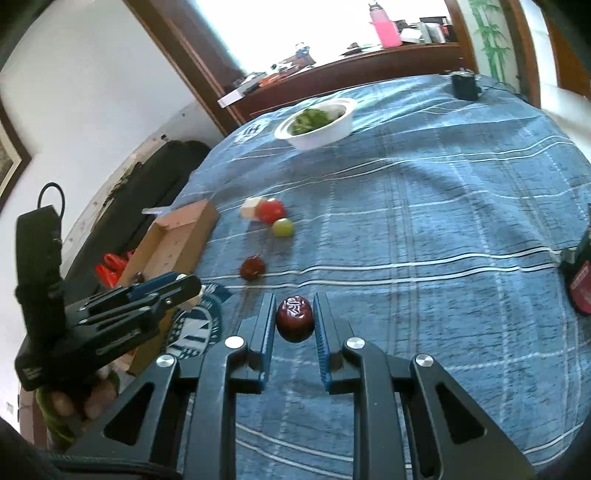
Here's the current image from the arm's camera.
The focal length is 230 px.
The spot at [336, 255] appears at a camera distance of 20.8 cm.
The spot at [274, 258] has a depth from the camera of 24.5 cm.
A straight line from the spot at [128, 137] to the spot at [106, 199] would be 43.6 cm long.
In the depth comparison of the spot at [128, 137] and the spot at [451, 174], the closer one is the spot at [451, 174].
